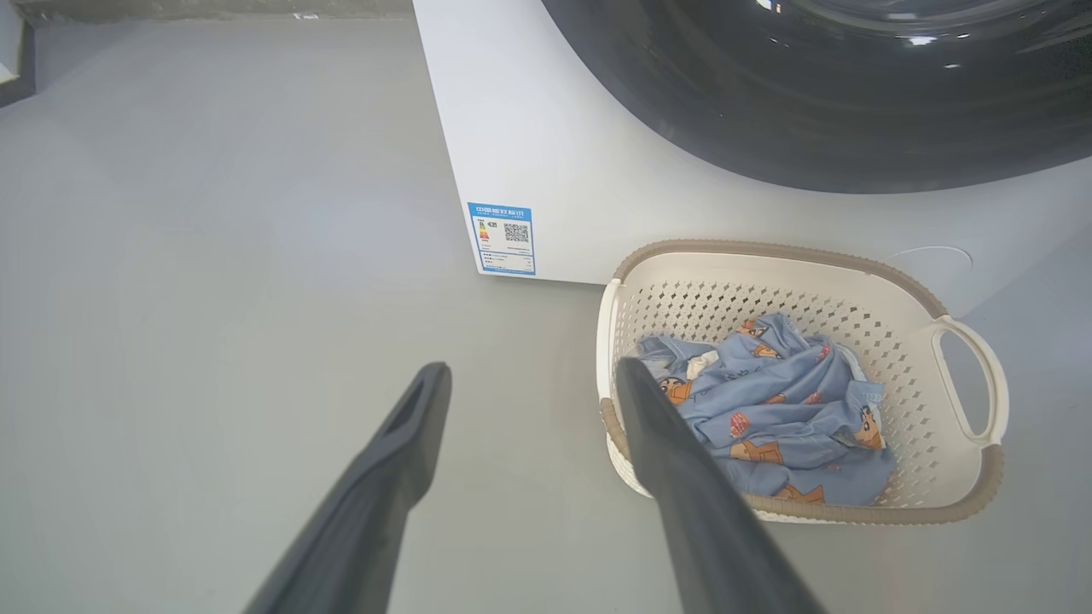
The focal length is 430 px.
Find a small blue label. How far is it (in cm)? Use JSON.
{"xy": [502, 223], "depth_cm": 45.0}
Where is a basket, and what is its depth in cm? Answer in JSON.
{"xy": [692, 286], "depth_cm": 42.8}
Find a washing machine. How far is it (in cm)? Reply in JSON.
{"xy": [850, 126], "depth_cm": 27.2}
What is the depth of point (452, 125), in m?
0.358
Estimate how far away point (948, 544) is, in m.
0.364
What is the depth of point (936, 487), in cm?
30.6
